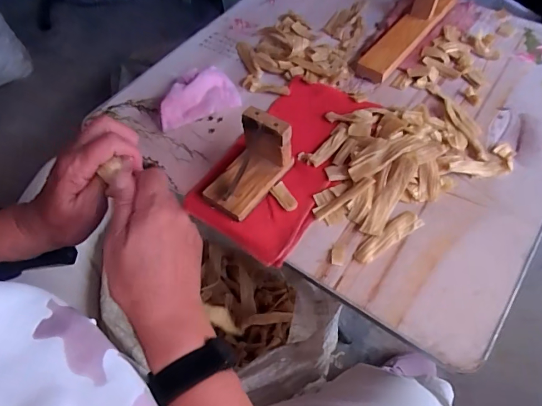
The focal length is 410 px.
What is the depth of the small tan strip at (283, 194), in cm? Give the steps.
Opposite edges: (274, 184), (293, 210)
True size ~ 3.9 cm
Apparent size = sqrt((293 - 274)**2 + (210 - 184)**2) = 32 px
Distance = focal length * true size / apparent size = 410 * 3.9 / 32 = 50.0 cm
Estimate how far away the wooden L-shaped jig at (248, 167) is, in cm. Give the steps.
Opposite edges: (277, 117), (227, 214)
True size ~ 13.1 cm
Apparent size = sqrt((277 - 227)**2 + (214 - 117)**2) = 109 px
Distance = focal length * true size / apparent size = 410 * 13.1 / 109 = 49.3 cm
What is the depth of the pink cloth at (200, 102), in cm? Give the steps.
Opposite edges: (160, 115), (236, 88)
True size ~ 12.2 cm
Apparent size = sqrt((236 - 160)**2 + (115 - 88)**2) = 81 px
Distance = focal length * true size / apparent size = 410 * 12.2 / 81 = 61.8 cm
